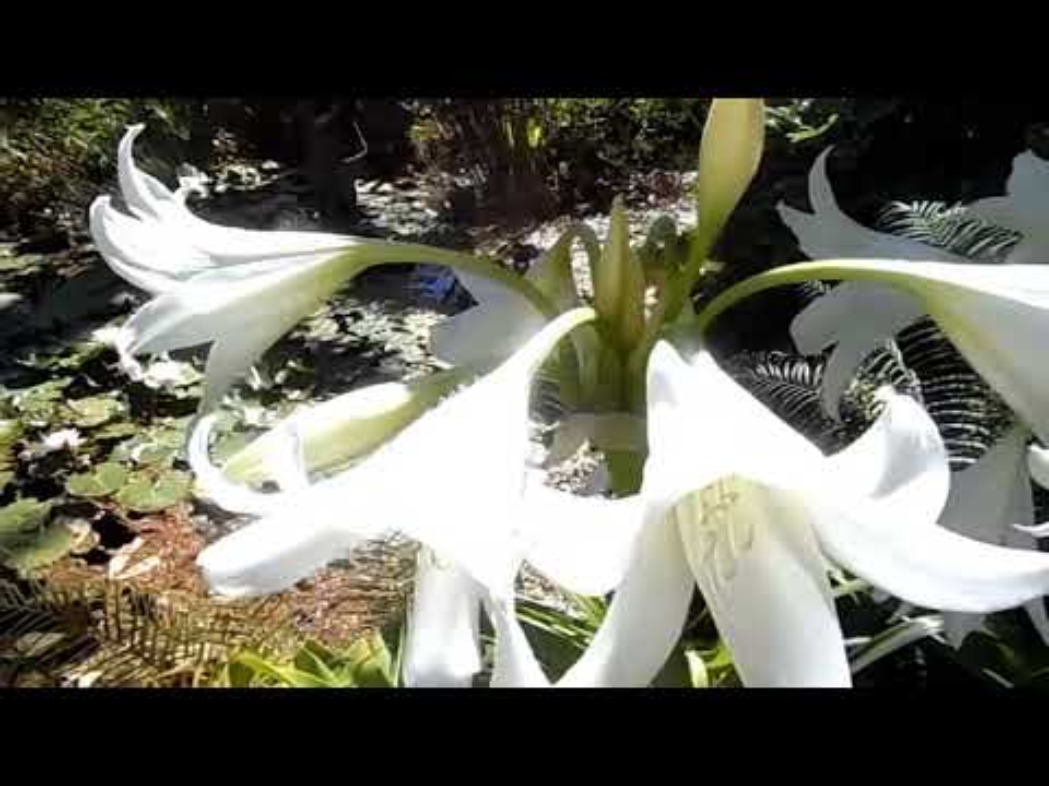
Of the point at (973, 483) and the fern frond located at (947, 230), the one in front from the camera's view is the point at (973, 483).
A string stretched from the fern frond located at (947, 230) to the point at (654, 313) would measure 32.6 in.
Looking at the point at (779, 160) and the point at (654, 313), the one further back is the point at (779, 160).
